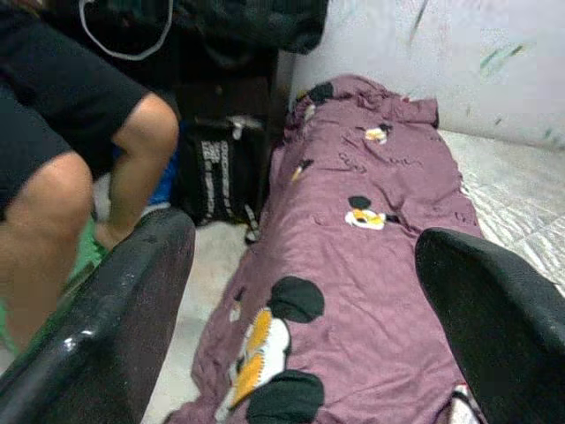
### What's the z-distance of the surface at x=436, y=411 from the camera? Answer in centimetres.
36.9cm

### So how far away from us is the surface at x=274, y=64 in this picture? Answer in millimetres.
1040mm

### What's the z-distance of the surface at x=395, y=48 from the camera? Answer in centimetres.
131.1cm

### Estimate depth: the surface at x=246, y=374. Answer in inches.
19.8in

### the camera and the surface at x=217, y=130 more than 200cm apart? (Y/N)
N

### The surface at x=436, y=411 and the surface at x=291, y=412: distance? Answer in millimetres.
157mm

